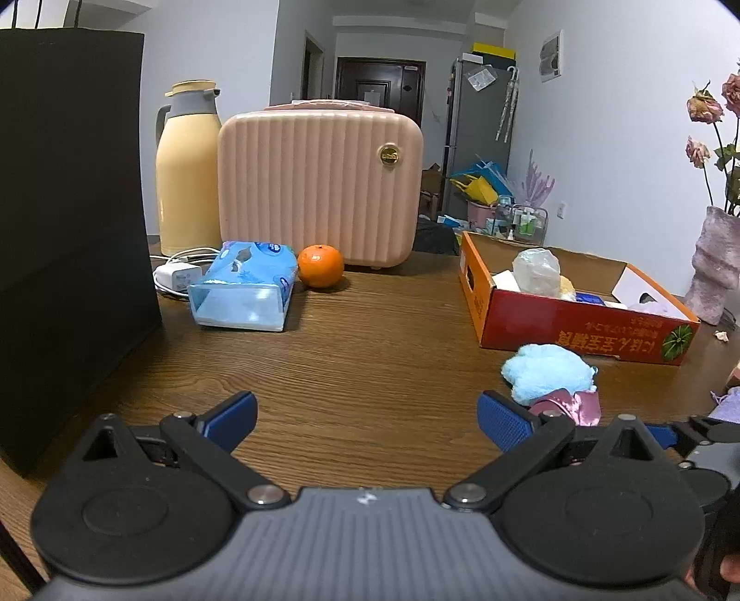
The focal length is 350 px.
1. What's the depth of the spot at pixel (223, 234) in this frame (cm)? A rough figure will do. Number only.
50
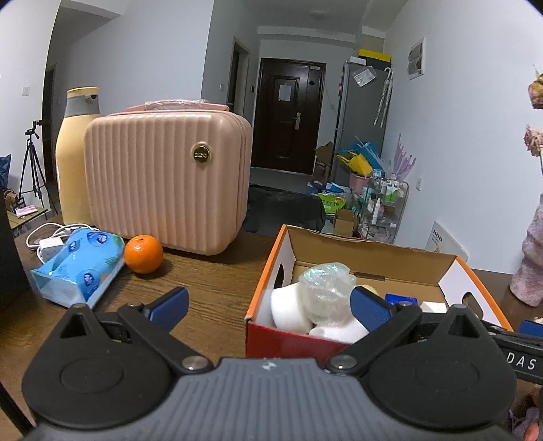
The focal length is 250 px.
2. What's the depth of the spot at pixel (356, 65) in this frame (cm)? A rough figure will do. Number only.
230
